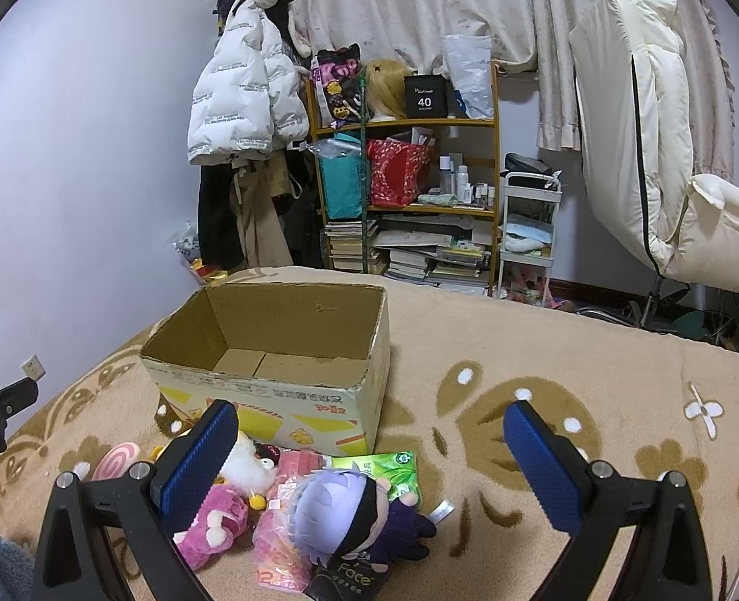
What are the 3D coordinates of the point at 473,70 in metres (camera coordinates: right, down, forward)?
(0.339, -0.763, 0.795)

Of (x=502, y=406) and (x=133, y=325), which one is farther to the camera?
(x=133, y=325)

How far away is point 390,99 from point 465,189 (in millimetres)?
434

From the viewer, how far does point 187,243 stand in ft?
3.806

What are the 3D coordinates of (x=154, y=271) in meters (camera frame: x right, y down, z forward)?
(-0.931, -0.133, 1.135)

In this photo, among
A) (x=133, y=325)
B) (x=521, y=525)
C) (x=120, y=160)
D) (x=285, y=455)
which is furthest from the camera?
(x=133, y=325)

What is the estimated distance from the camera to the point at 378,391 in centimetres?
29.3

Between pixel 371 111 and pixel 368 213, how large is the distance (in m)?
0.405

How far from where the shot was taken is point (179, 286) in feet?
4.138

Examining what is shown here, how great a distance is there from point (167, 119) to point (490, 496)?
158.7 centimetres

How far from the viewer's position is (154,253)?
111.7 cm

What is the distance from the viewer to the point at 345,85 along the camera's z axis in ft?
3.148

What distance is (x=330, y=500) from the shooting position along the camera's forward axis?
0.175 meters

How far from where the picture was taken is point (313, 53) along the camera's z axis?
1.056 metres

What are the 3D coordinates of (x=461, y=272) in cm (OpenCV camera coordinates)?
(35.5, -11.0, 117.5)

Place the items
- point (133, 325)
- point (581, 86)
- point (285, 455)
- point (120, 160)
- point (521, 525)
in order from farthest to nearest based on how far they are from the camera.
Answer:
point (133, 325) → point (120, 160) → point (581, 86) → point (285, 455) → point (521, 525)

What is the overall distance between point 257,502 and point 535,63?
137.6 centimetres

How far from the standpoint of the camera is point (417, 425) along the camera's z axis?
308mm

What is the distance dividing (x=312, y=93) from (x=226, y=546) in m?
1.268

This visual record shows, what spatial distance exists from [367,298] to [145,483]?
0.973 ft

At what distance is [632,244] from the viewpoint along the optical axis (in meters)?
0.558

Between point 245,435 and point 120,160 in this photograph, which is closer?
point 245,435

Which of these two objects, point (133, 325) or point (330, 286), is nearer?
point (330, 286)
